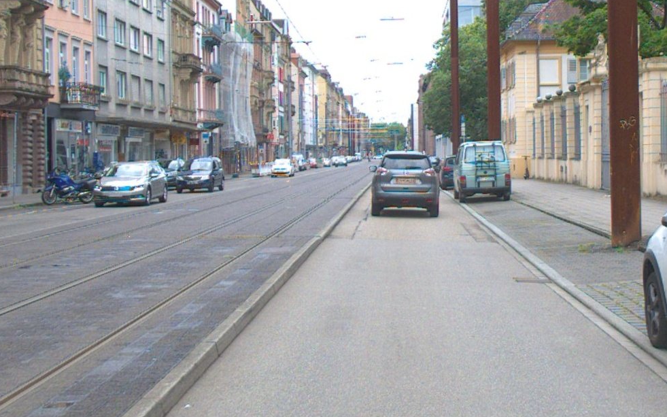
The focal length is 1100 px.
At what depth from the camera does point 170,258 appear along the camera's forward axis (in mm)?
16177

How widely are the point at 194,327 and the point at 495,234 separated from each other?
47.4 feet

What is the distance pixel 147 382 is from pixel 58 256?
396 inches

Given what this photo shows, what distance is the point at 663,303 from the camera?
357 inches

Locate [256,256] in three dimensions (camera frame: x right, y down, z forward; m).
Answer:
(-1.10, 0.66, 16.07)

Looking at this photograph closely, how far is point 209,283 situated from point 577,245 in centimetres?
845

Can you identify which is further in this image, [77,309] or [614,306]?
[614,306]

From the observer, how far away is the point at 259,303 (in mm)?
11113

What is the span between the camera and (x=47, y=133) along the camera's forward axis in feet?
170

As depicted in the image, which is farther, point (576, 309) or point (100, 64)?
point (100, 64)

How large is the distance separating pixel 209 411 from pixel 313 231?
14720mm

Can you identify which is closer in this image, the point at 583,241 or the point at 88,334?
the point at 88,334

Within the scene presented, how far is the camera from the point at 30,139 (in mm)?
49270

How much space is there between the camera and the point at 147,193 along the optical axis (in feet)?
125

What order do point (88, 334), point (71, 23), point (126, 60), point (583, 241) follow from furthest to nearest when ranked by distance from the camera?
point (126, 60), point (71, 23), point (583, 241), point (88, 334)

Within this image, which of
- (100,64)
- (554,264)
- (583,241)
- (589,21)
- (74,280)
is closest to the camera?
(74,280)

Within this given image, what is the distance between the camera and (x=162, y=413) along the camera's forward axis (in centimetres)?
654

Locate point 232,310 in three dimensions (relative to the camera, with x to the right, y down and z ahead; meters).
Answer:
(-0.94, 0.91, 10.46)

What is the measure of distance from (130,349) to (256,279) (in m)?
4.71

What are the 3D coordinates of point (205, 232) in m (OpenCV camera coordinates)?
(-2.51, 0.44, 21.96)

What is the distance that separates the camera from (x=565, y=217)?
2593 centimetres

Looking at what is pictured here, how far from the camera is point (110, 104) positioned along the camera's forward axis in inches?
2496

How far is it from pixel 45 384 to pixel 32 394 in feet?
1.23
